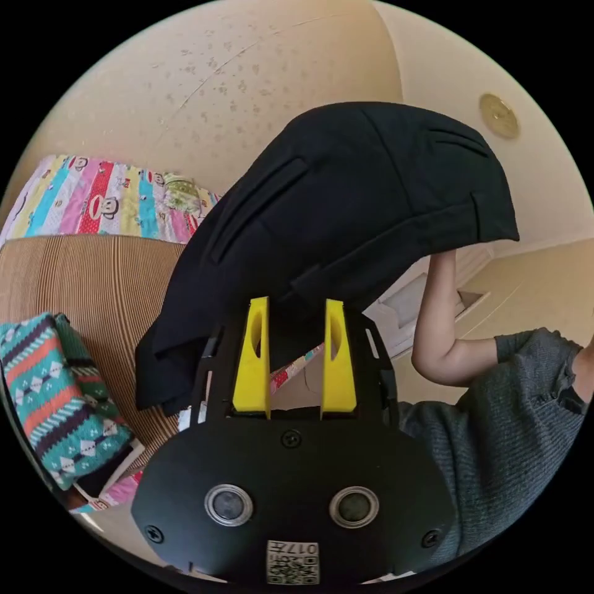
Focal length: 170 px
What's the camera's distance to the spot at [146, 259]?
Around 0.462 m.
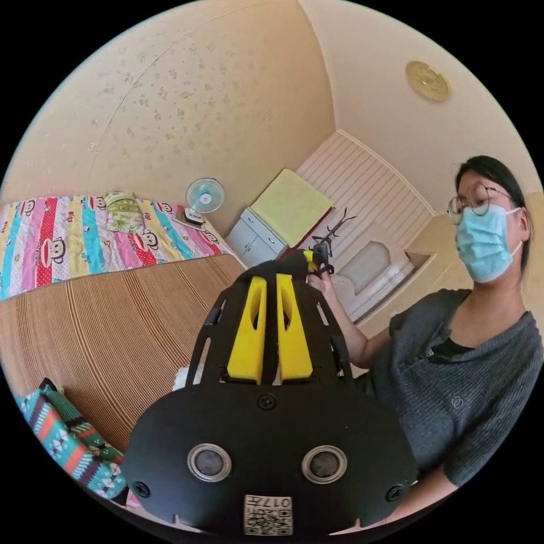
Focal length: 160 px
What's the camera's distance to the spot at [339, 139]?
Around 1.652 m.
